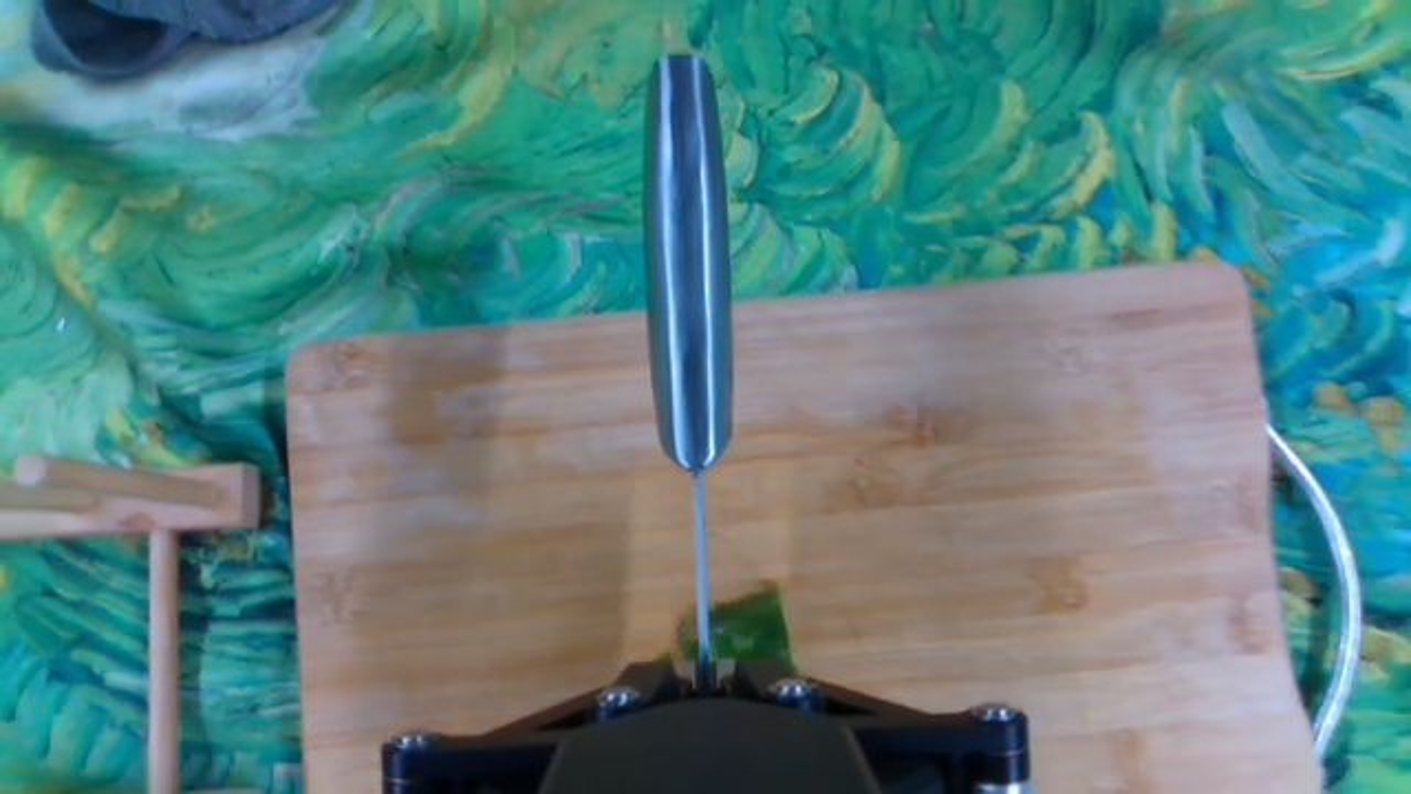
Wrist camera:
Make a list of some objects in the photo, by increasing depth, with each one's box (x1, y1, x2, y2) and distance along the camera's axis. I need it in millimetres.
wooden rack: [0, 454, 260, 794], 331 mm
green vegetable piece: [677, 584, 794, 668], 339 mm
wooden cutting board: [287, 262, 1318, 794], 353 mm
white curved handle: [1265, 423, 1362, 759], 358 mm

